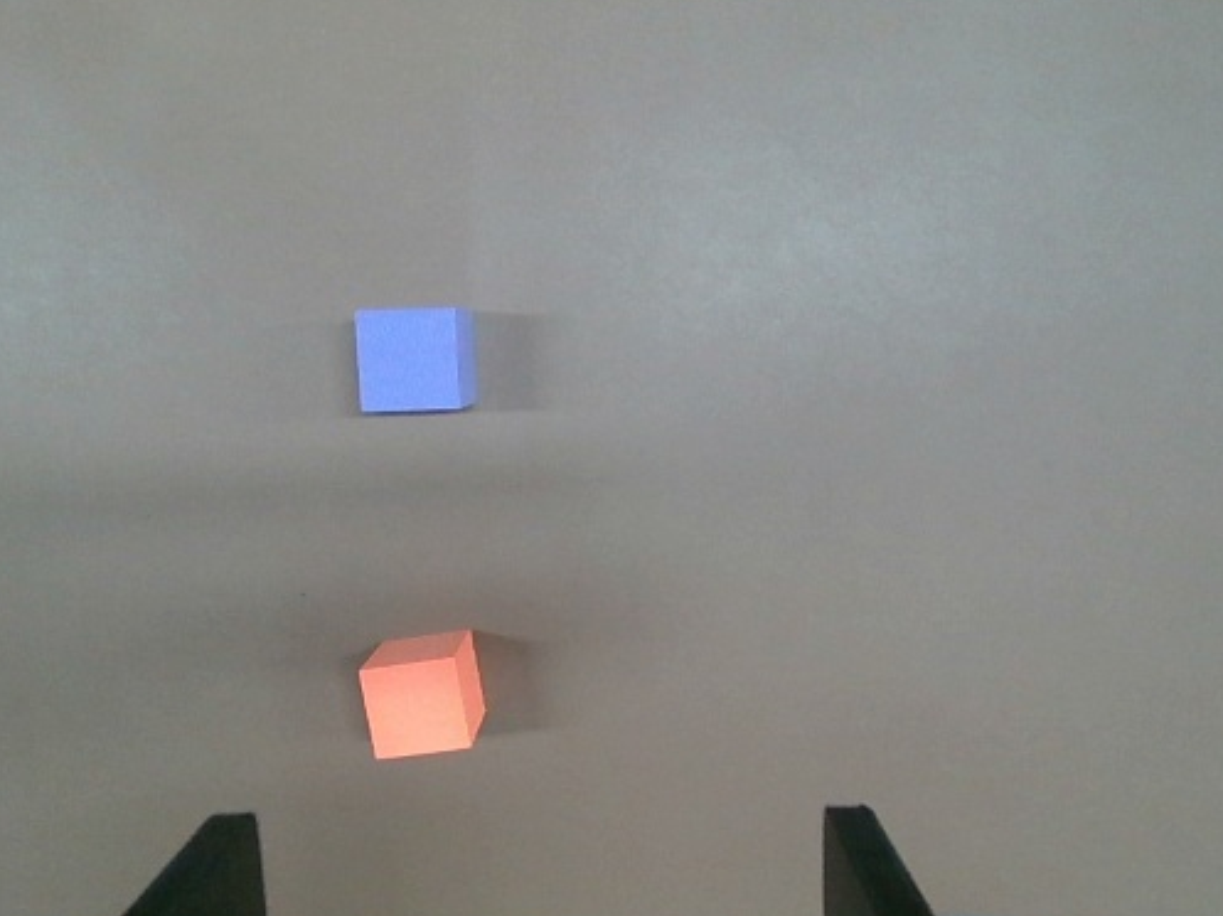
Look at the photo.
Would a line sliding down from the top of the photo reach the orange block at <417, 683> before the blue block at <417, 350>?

No

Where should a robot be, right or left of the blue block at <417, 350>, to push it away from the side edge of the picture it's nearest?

Left

